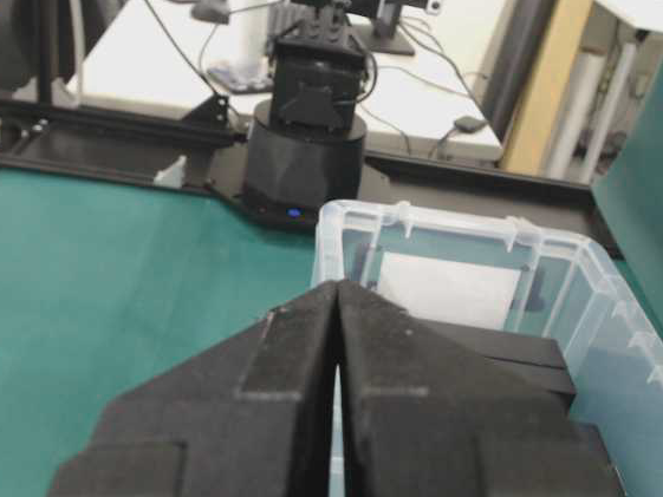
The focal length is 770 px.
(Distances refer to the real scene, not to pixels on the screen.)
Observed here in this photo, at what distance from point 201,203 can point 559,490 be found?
726mm

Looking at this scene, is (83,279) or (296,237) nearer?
(83,279)

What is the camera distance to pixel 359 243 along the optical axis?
0.499 m

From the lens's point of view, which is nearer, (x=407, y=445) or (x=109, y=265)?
(x=407, y=445)

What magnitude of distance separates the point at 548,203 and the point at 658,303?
0.811 ft

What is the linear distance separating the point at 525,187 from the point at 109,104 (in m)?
0.557

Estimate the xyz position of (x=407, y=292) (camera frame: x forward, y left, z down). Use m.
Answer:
(0.516, -0.051, 0.029)

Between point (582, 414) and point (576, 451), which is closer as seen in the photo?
point (576, 451)

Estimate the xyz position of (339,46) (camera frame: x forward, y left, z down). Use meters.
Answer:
(0.682, -0.007, -0.178)

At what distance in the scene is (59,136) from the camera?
0.879 metres

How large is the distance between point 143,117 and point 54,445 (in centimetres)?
51.7

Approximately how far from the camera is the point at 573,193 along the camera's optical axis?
0.935 meters

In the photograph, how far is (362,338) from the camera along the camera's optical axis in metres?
0.116

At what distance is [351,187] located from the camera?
75.6cm

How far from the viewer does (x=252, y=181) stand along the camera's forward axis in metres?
0.765

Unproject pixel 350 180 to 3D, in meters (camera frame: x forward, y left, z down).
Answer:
(0.750, -0.018, -0.067)

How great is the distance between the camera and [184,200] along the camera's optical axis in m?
0.784

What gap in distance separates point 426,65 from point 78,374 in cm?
105.2

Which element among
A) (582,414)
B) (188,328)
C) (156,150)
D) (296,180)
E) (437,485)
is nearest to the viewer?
(437,485)

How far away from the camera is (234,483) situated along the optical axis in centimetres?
7.8

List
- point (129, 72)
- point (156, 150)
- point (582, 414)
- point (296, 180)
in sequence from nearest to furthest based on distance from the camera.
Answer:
1. point (582, 414)
2. point (296, 180)
3. point (156, 150)
4. point (129, 72)

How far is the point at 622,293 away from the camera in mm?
457

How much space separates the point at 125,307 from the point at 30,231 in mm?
142
